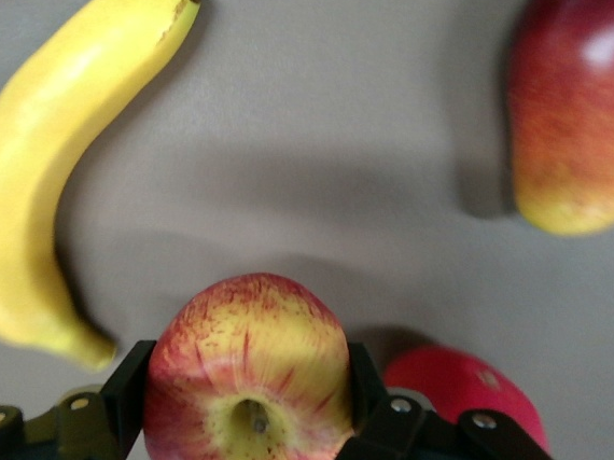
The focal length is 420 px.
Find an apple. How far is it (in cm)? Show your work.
Pixel: (248, 377)
Opposite edges: (149, 370), (349, 370)
Size in pixels = 349 - 149 = 200 px
True size ≈ 6.5 cm
Distance from the camera = focal length · true size / size in pixels = 420 · 6.5 / 200 = 13.7 cm
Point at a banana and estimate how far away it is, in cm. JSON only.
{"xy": [75, 83], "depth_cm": 16.4}
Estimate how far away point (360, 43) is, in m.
0.197
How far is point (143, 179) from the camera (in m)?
0.209
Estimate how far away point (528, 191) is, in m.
0.180
